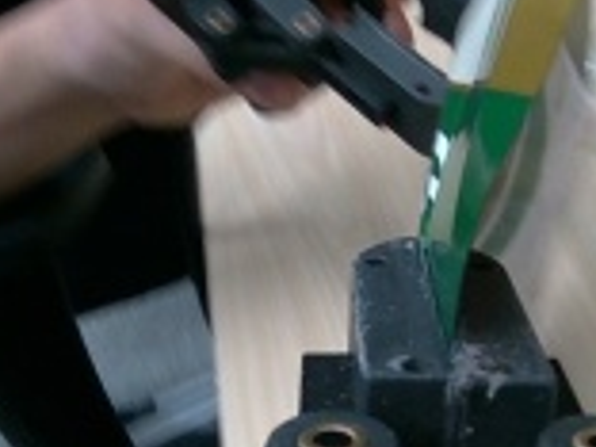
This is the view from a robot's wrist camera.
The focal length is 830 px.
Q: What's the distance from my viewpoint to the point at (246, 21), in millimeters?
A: Looks like 213 mm.
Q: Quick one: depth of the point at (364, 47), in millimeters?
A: Its depth is about 199 mm.
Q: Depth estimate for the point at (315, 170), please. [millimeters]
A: Depth: 413 mm.
